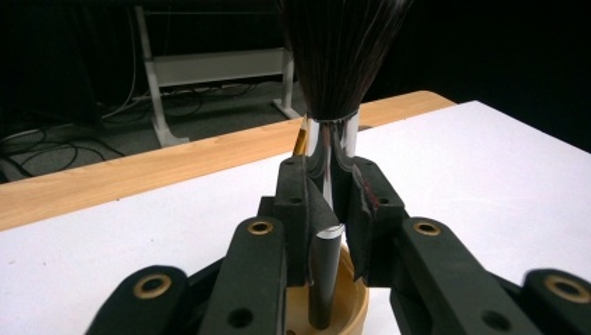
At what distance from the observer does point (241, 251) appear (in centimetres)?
6.2

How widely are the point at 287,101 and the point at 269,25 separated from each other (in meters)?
0.46

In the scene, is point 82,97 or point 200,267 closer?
point 200,267

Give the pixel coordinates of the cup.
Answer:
(349, 307)

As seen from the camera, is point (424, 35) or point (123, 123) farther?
point (123, 123)

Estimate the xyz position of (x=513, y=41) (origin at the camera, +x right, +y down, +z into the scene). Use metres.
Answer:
(0.781, -0.455, 1.077)

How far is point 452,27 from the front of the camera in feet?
4.17

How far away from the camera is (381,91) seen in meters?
1.51

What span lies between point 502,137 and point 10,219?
0.61 metres

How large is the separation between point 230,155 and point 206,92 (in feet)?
6.02

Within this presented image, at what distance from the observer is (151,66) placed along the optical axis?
137.1 centimetres

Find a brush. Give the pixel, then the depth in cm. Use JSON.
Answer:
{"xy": [333, 138], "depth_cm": 8.5}

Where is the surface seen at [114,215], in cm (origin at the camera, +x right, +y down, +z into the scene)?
(-16.3, 4.3, 27.2)

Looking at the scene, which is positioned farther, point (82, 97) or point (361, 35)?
point (82, 97)

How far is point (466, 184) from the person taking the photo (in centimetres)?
35.5

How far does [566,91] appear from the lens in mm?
963

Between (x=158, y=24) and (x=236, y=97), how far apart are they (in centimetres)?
77.2

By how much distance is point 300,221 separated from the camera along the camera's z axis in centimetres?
7.6

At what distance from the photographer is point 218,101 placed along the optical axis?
2.00 metres
